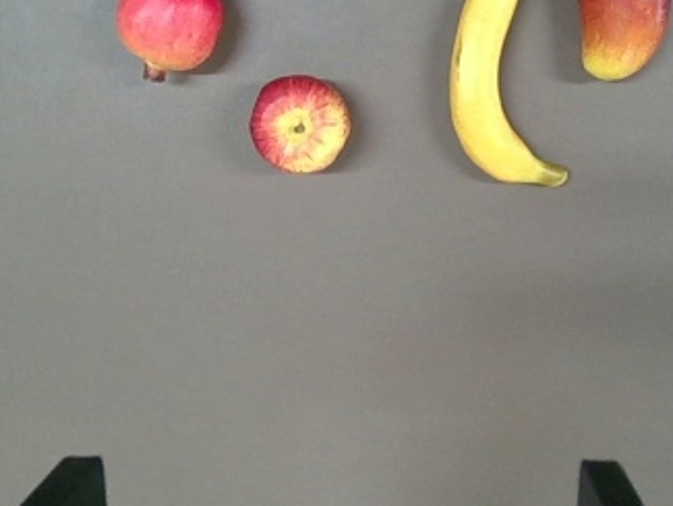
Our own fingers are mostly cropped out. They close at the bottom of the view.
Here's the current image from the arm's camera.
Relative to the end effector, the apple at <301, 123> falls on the left.
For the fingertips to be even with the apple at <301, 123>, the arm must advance 42.4 centimeters.
